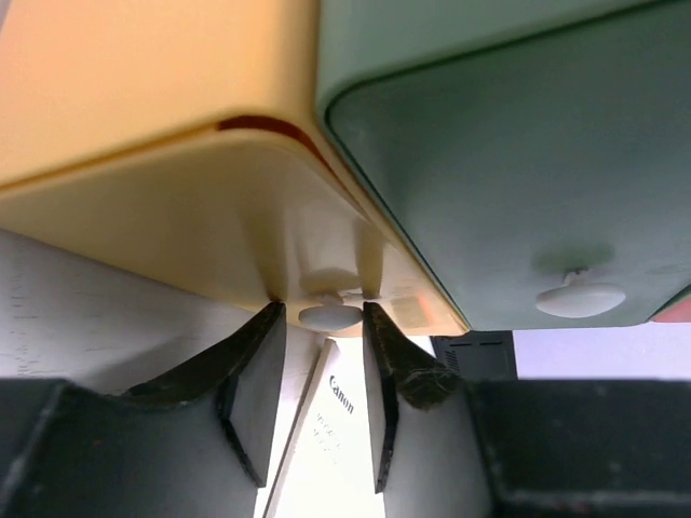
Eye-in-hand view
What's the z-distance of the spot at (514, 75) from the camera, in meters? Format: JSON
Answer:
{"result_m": 0.046}
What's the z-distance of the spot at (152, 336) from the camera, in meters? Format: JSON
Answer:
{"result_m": 0.122}
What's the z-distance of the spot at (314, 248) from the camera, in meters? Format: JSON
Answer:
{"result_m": 0.093}
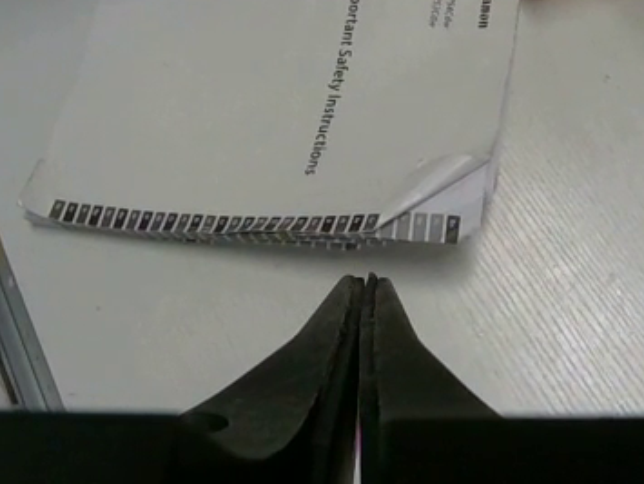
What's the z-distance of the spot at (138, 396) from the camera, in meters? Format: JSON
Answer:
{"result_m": 0.382}
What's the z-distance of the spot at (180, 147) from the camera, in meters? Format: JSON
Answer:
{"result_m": 0.408}
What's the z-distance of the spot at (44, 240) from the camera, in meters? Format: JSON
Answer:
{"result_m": 0.420}
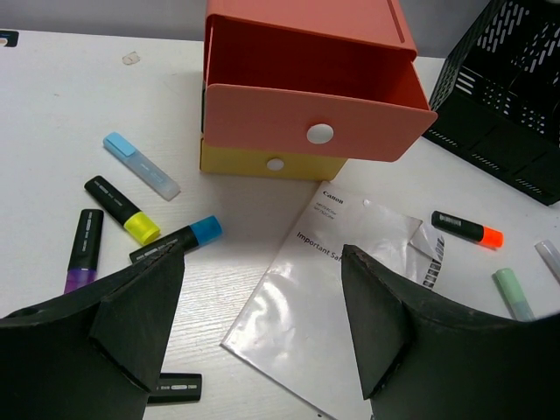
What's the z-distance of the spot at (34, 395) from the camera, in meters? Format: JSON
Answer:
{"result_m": 0.062}
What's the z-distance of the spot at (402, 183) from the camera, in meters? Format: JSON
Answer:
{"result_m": 0.525}
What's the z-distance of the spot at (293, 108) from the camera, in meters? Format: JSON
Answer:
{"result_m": 0.260}
